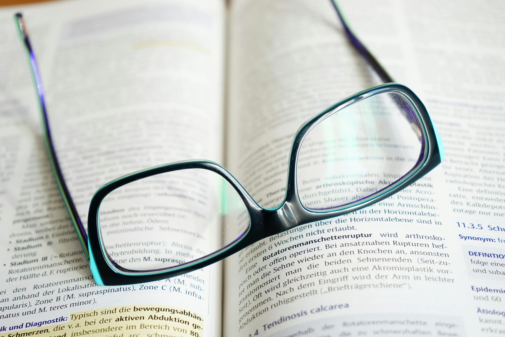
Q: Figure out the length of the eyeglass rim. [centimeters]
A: 12.4 centimetres
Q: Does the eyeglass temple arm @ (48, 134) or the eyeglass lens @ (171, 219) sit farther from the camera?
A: the eyeglass temple arm
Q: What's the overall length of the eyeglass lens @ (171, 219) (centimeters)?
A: 5.3 centimetres
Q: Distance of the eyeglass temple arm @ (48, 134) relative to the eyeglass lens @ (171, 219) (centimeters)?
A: 7.4 centimetres
